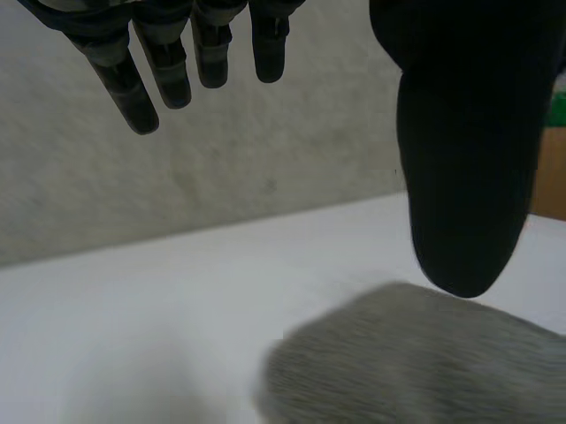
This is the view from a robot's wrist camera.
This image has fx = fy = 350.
[INFO] the spot at x=164, y=270 or the spot at x=156, y=220 farther away: The spot at x=156, y=220
[INFO] closer one (the spot at x=52, y=351, the spot at x=549, y=276): The spot at x=52, y=351
[INFO] the spot at x=44, y=277 depth: 51.4 centimetres
[INFO] the spot at x=247, y=345 distance from the spot at x=44, y=277: 36.6 centimetres
[INFO] the spot at x=247, y=345 depth value: 34.3 centimetres
[INFO] the spot at x=56, y=297 camera depth: 45.5 centimetres
[INFO] point-to-point distance the spot at x=52, y=351–the spot at x=549, y=276: 60.4 centimetres
